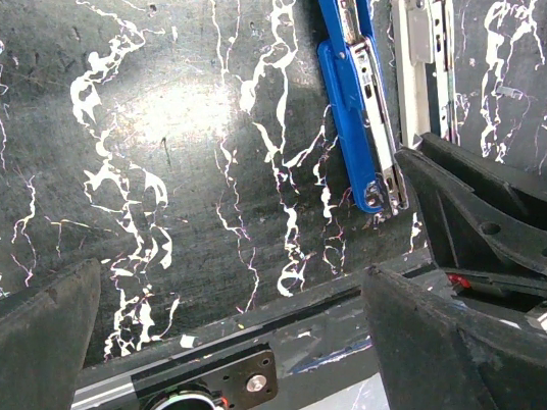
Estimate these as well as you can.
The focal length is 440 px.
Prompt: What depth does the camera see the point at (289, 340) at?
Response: Around 425 mm

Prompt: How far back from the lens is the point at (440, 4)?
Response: Around 312 mm

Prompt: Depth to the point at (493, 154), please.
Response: Around 437 mm

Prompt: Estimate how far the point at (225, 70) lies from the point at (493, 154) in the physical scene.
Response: Around 285 mm

